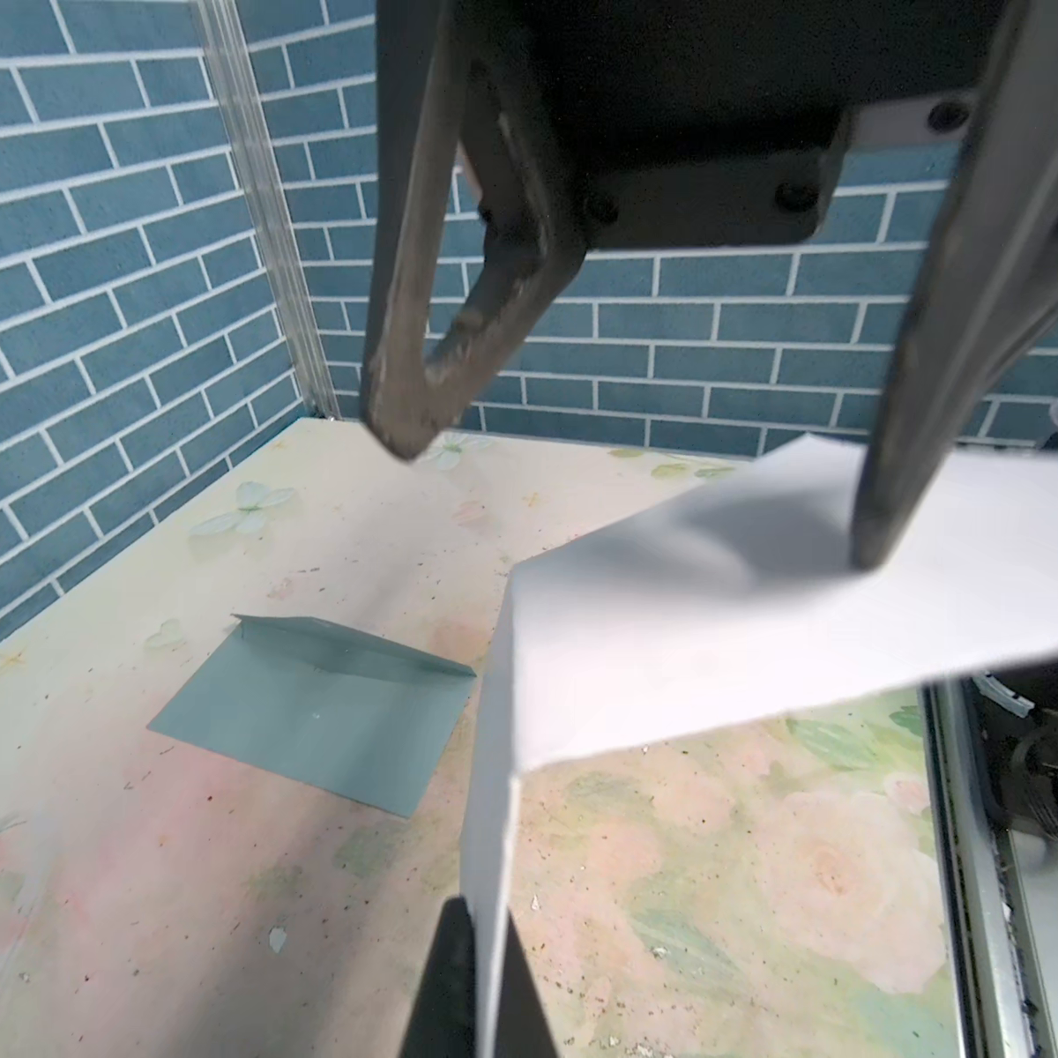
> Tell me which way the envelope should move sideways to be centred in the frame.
Right
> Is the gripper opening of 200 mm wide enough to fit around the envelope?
Yep
